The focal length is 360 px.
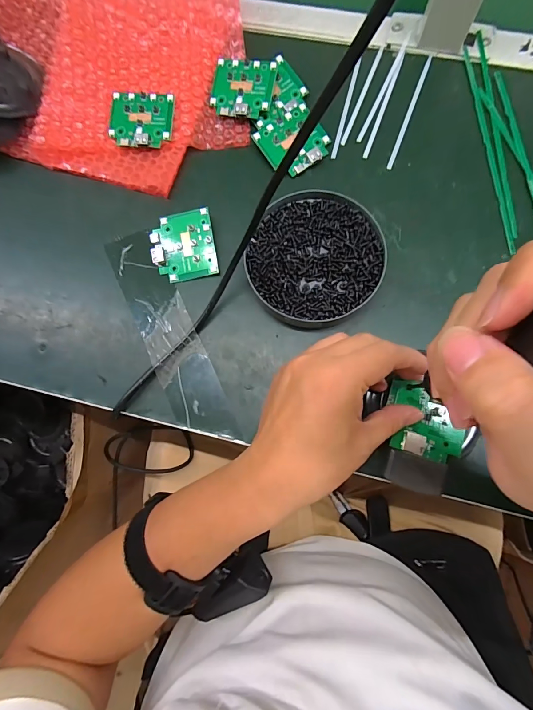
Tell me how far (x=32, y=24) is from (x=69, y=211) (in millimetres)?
224

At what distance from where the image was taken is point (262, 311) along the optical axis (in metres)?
0.30

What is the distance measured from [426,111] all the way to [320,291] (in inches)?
8.31

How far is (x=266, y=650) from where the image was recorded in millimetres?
265

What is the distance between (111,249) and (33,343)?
0.350ft

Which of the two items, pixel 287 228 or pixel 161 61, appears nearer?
pixel 287 228

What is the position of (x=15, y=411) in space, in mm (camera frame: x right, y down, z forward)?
(-555, 124, 787)

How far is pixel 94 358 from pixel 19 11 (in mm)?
387

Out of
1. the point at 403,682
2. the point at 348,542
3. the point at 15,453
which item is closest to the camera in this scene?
the point at 403,682

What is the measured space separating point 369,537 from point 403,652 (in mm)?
184

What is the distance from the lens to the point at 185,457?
44.1 centimetres

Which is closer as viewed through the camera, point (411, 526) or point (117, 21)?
point (117, 21)

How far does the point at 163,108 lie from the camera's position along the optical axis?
330mm

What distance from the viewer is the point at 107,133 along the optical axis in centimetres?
33.1

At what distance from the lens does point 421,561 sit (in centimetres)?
39.9

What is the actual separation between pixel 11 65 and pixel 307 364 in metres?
0.41

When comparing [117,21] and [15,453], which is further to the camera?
[15,453]

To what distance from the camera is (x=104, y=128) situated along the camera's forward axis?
13.07 inches

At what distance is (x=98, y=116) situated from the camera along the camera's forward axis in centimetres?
33.5

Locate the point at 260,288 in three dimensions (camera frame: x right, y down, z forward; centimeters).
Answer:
(-0.5, -5.4, 28.9)

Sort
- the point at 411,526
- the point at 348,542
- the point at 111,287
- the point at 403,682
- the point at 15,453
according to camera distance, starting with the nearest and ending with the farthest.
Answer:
the point at 403,682
the point at 111,287
the point at 348,542
the point at 411,526
the point at 15,453

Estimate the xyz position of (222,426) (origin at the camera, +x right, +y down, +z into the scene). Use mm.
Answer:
(-35, 58, 289)

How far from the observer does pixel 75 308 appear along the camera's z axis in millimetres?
313
